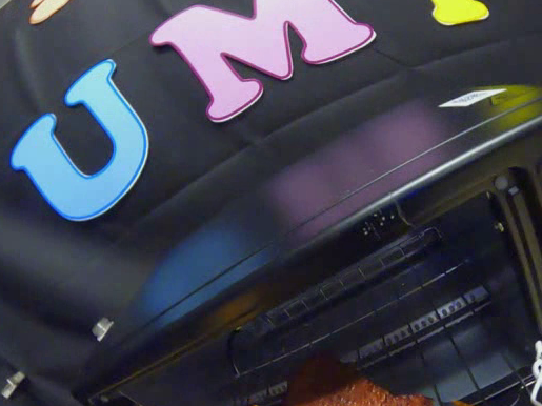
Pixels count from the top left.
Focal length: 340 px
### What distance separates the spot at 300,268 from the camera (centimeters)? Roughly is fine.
11 cm

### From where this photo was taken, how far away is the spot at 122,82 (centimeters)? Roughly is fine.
65 cm

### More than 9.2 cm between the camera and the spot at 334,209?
Yes

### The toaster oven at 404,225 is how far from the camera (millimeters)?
101 mm

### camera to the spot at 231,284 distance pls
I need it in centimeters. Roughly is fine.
12 cm

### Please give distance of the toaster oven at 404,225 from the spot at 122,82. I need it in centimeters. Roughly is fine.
73 cm

